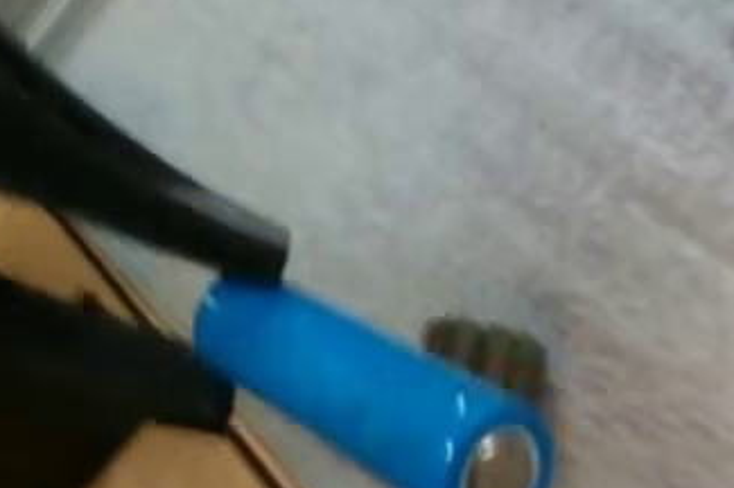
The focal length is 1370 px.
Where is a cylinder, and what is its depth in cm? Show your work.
Location: (360, 394)
Edge pixels: (339, 451), (411, 347)
Size in pixels = sqrt((411 - 339)^2 + (451 - 347)^2) = 126 px
Actual size: about 1.7 cm
Distance = focal length * actual size / size in pixels = 1370 * 1.7 / 126 = 18.5 cm
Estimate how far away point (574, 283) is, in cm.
45.2
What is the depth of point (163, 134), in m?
0.616
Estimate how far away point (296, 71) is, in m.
0.576
